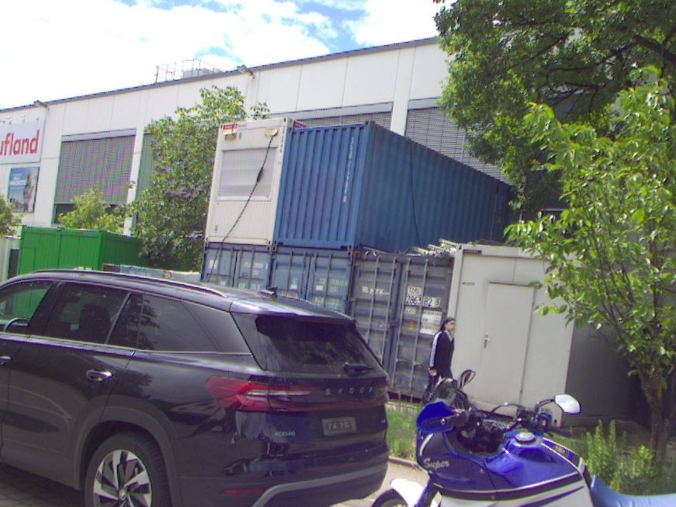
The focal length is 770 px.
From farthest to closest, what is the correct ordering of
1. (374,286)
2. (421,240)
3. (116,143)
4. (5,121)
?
1. (5,121)
2. (116,143)
3. (421,240)
4. (374,286)

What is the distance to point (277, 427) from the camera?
4119 millimetres

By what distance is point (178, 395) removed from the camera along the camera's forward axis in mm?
4554

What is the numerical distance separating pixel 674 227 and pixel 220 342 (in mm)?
4102

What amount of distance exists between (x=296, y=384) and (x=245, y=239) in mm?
13736

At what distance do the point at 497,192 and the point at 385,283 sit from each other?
19.3 ft

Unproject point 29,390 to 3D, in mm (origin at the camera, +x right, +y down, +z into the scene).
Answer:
(-2073, 884, 5058)

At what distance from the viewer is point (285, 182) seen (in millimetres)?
17401

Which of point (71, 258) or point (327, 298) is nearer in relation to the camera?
point (327, 298)

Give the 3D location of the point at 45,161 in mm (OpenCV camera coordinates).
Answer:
(-16712, -4991, 44291)

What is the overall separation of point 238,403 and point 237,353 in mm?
309

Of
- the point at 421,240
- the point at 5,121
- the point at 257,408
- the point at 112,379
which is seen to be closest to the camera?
the point at 257,408

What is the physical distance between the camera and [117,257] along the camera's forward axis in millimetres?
22471

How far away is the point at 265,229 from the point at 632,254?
1164 centimetres

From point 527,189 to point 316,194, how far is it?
6.51 m

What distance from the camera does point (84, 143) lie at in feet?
137

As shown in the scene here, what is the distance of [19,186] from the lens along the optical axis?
45.8 metres

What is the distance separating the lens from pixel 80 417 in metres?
4.77

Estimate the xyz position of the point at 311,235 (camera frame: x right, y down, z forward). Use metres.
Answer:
(-0.57, -0.36, 16.61)

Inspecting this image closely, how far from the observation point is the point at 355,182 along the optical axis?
1601 cm

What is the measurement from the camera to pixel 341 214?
16.1 metres

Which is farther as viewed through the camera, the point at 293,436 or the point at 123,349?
the point at 123,349

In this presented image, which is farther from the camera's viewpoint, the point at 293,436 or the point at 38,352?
the point at 38,352
